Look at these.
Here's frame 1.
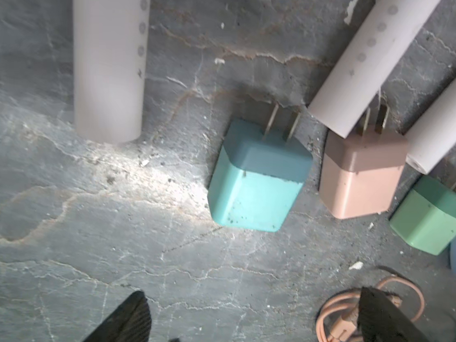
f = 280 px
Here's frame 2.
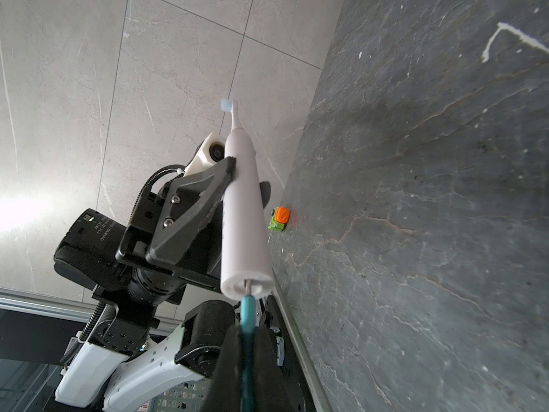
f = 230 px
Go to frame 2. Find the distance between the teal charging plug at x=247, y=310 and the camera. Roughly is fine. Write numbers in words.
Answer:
Four inches
